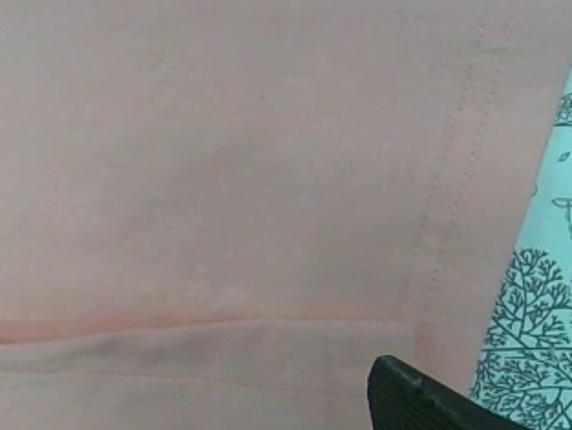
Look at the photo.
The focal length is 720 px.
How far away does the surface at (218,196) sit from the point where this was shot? I'd estimate 21.5 centimetres.
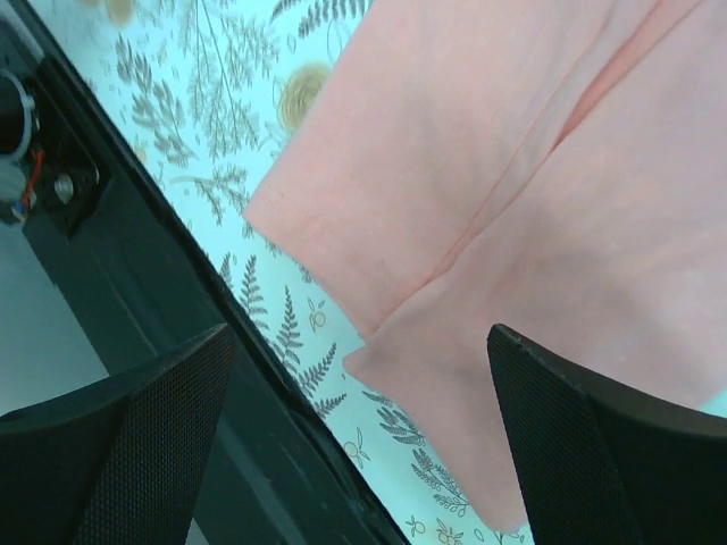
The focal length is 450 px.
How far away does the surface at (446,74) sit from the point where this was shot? I'd estimate 20.4 centimetres.
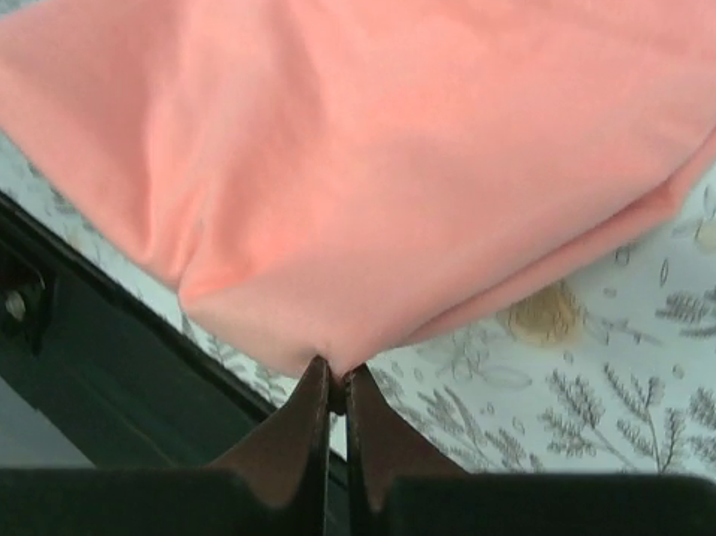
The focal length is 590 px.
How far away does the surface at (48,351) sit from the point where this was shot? I'd estimate 40.9 centimetres.
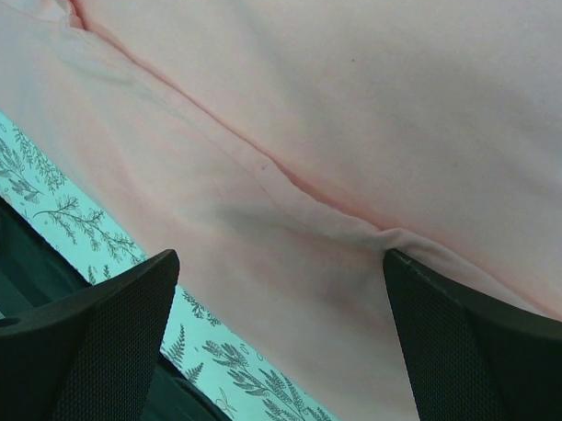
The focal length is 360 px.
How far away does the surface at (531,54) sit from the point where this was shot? I'd estimate 11.3 centimetres.
